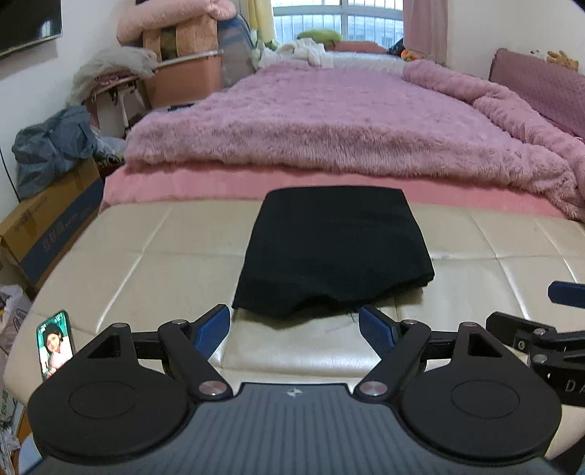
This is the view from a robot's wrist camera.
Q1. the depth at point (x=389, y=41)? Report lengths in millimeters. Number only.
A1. 2193

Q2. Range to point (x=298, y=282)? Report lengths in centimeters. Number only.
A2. 31

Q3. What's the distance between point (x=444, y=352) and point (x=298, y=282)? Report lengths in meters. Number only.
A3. 0.23

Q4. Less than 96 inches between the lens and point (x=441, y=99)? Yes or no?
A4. Yes.

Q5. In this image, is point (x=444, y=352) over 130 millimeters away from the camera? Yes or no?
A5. No.

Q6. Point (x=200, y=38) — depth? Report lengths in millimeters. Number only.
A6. 1366

